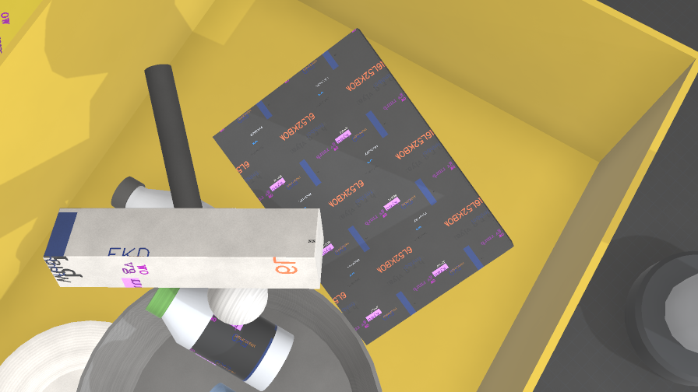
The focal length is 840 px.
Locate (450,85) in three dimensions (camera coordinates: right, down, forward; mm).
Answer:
(95, -103, 781)

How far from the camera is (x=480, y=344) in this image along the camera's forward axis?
71.4 cm

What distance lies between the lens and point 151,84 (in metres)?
0.664

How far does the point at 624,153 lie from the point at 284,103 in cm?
25.9

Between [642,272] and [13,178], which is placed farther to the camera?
[642,272]

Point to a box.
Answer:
(187,248)

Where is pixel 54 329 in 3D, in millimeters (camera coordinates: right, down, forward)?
(-247, 112, 700)

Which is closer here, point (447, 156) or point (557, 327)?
point (557, 327)

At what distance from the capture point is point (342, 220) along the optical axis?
0.598 meters

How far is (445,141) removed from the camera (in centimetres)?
76.5

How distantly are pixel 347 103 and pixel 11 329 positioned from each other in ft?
1.190

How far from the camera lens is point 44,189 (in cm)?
69.0

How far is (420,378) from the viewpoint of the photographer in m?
0.706

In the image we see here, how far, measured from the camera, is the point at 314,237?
1.813 ft

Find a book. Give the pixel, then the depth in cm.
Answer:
(366, 186), 59.3 cm

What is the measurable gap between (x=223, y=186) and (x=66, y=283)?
20.4cm

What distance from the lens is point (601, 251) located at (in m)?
0.516

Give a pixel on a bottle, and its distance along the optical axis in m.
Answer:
[222,340], 0.604 m

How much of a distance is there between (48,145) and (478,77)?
0.367 m

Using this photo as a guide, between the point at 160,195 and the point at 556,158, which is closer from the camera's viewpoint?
the point at 160,195
